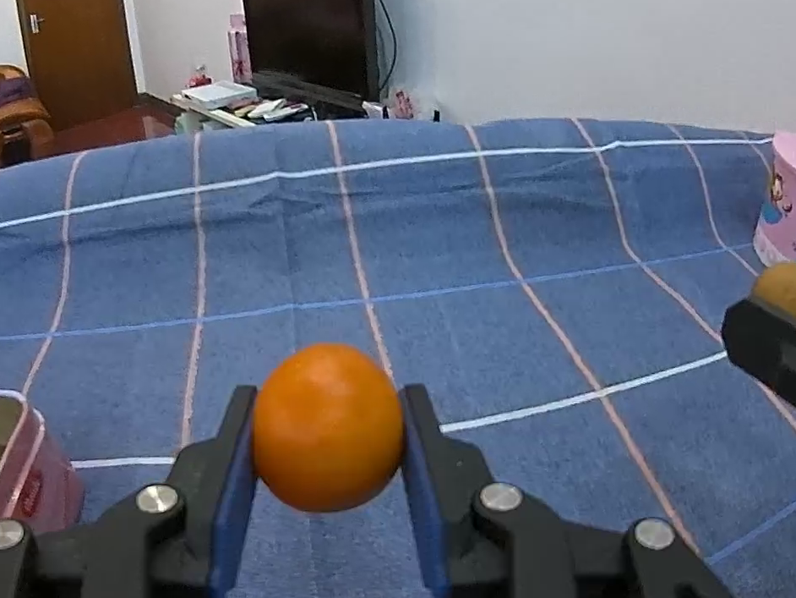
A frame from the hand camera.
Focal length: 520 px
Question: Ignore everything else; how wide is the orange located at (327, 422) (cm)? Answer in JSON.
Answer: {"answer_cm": 3}

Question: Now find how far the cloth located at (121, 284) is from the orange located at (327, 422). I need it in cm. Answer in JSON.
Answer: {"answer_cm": 22}

